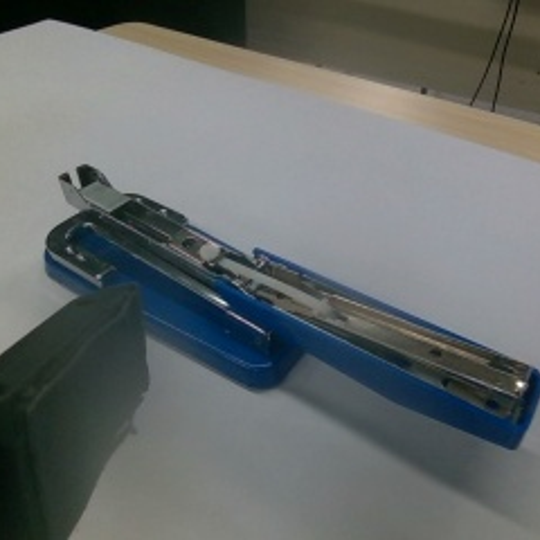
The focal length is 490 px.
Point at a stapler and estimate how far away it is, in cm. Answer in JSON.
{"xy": [286, 313], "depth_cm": 16.8}
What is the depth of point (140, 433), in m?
0.167
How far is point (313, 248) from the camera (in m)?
0.243
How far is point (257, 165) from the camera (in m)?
0.300
